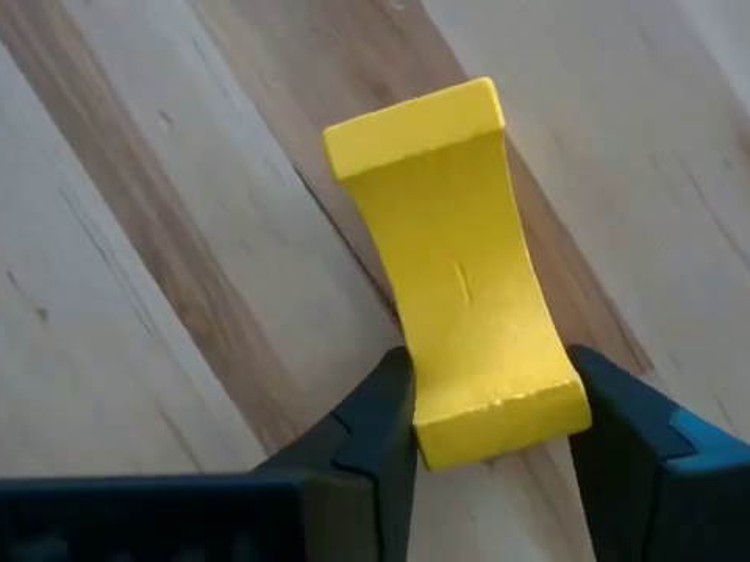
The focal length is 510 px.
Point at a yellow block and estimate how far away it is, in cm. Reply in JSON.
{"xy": [460, 266], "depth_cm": 9.5}
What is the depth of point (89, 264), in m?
0.120
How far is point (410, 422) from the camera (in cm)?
8.7
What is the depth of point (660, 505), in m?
0.061
